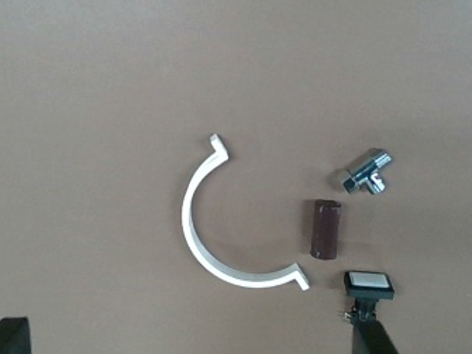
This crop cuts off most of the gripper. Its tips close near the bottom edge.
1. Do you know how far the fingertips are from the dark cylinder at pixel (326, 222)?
0.444 metres
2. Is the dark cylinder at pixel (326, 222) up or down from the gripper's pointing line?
down
